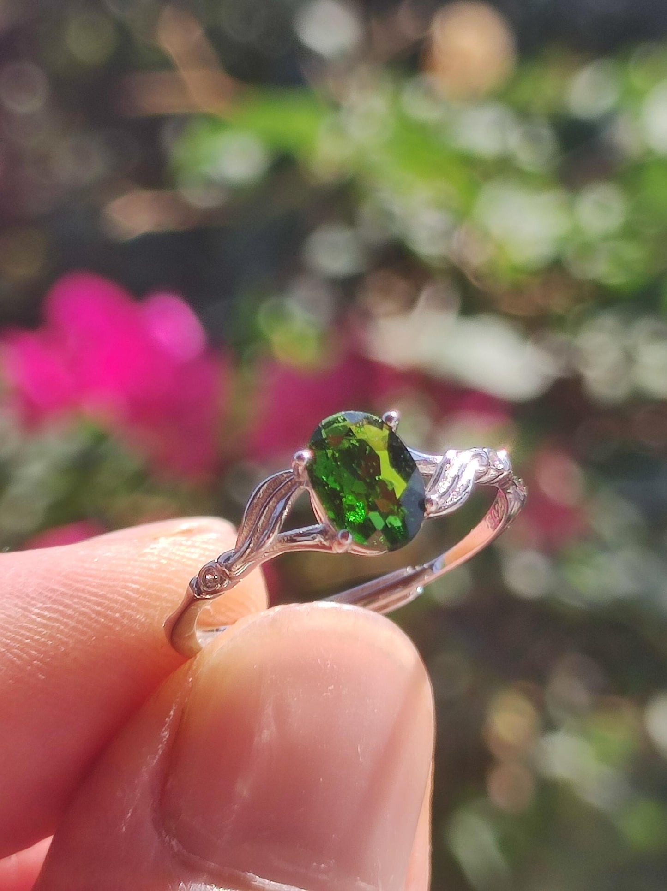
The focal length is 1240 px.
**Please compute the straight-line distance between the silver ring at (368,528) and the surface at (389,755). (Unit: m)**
Close to 0.012 metres.

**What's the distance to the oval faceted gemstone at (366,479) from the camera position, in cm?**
I'd estimate 6.3 centimetres.

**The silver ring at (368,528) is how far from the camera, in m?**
About 0.063 metres.

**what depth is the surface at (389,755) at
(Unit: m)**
Roughly 0.064 metres from the viewpoint.

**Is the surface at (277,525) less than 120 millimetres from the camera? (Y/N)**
Y

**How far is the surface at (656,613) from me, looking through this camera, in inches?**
Maybe 3.6 inches.

